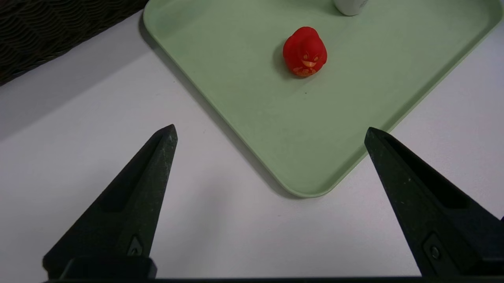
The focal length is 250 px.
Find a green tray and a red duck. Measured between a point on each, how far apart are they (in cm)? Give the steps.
Green tray: pixel (300, 119), depth ≈ 26.0 cm
Red duck: pixel (305, 53), depth ≈ 24.2 cm
Offset in the image plane ≈ 6.1 cm
Depth offset = 26.0 − 24.2 = 1.8 cm
Total distance = √(offset in the image plane² + depth offset²) = √(6.1² + 1.8²) = 6.4 cm
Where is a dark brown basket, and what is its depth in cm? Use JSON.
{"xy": [46, 26], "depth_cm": 20.9}
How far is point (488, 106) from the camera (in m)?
0.29
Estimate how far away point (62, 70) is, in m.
0.25
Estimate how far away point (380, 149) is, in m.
0.11
